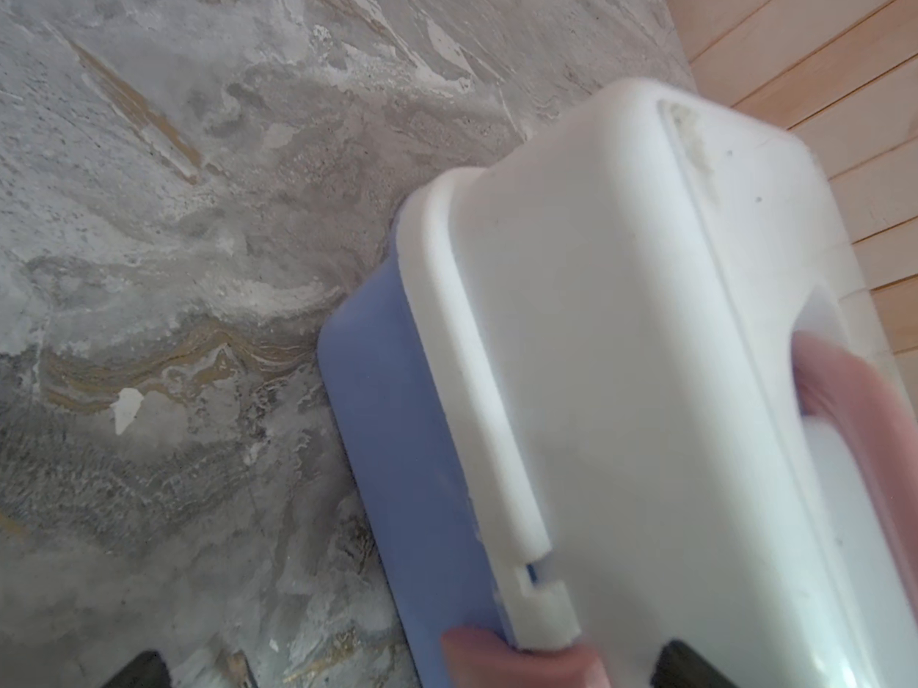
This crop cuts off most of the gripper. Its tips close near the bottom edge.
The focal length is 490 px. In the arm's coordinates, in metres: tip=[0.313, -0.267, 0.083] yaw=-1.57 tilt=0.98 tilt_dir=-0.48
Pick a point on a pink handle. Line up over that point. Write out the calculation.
Pink handle: pixel (843, 392)
Going straight down, the gripper lands at: (268, 646)
Gap right in the image ≈ 0.075 m
Gap up in the image ≈ 0.052 m
Image right, in the arm's axes = (cos(yaw), sin(yaw)) = (cos(-1.57), sin(-1.57)) = (0.001, -1.000)
Image up, in the arm's axes = (-sin(yaw), cos(yaw)) = (1.000, 0.001)
Move = gap right * image right + gap up * image up = 0.075 * (0.001, -1.000) + 0.052 * (1.000, 0.001) = (0.052, -0.075) m
Goal = tip + move = (0.313, -0.267) + (0.052, -0.075) = (0.365, -0.342) m
Distance to move = sqrt(0.052^2 + (-0.075)^2) = 0.091 m
Lined up before the move (within 0.02 m)? 0.091 >= 0.02, so no
